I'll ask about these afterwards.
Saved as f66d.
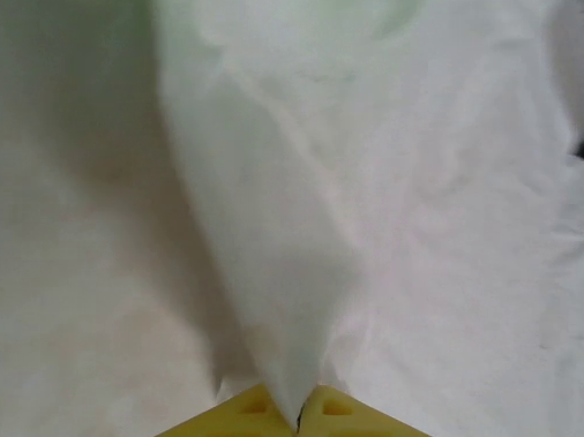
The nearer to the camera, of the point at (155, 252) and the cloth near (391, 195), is the point at (155, 252).
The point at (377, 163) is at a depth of 12.3 inches.
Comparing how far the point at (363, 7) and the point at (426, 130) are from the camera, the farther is the point at (426, 130).
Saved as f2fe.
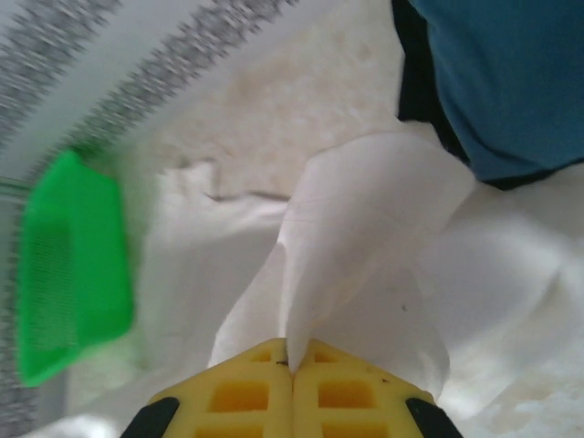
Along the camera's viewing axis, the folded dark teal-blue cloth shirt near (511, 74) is 9.2 inches out.
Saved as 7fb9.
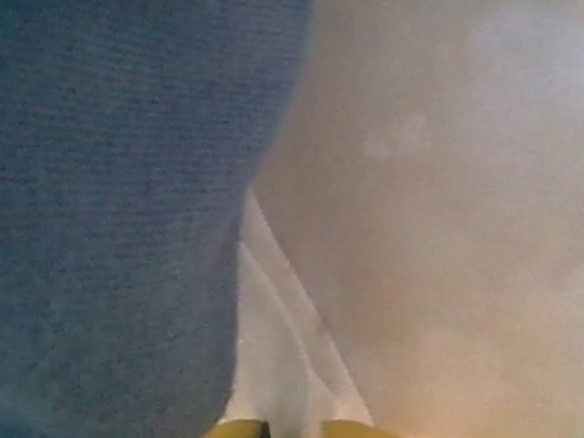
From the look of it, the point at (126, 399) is 2.5 inches from the camera.
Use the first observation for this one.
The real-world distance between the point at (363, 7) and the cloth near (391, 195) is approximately 4.9 inches.
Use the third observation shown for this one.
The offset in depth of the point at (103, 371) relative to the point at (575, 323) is -1.1 inches.
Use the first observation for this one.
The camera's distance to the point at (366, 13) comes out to 12.0 inches.
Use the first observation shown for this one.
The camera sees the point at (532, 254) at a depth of 18.7 inches.
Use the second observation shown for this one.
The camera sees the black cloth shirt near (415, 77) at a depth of 12.8 inches.
